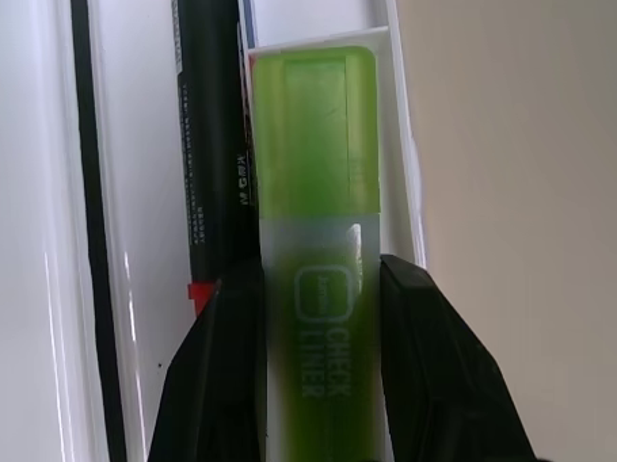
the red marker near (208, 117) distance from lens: 13.7 centimeters.
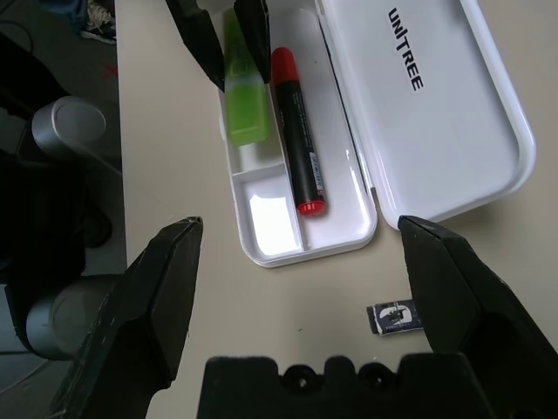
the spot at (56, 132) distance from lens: 40.3 centimeters.
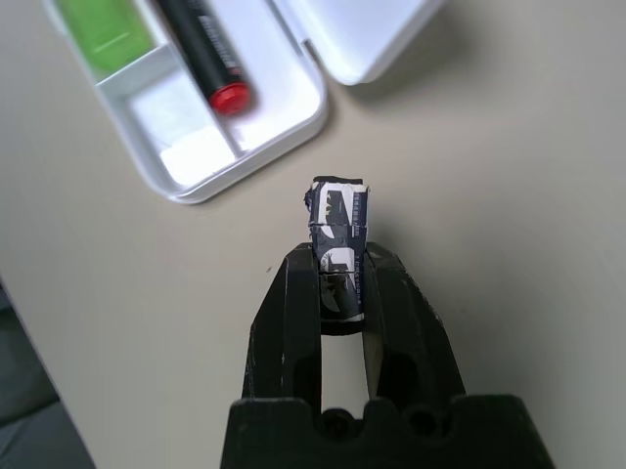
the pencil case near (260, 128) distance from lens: 17.3 centimeters.
